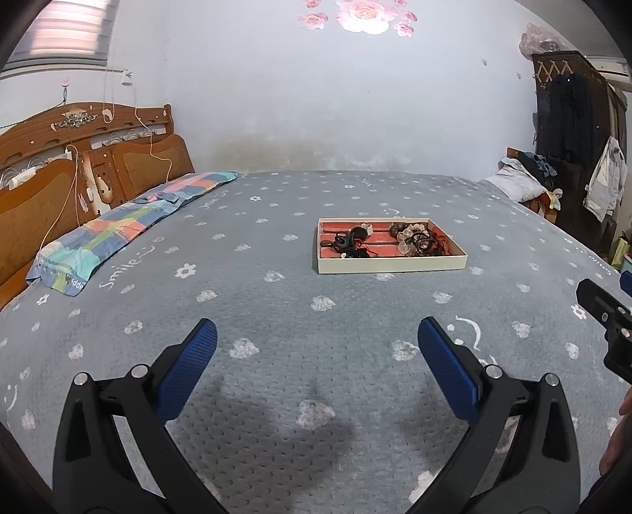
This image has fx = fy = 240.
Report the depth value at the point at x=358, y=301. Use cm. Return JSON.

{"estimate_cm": 39.7}

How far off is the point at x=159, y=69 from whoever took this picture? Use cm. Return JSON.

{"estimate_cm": 112.5}

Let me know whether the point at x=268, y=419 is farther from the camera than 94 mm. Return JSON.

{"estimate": true}

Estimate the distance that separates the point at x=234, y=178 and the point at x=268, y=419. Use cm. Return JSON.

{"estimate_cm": 144.8}

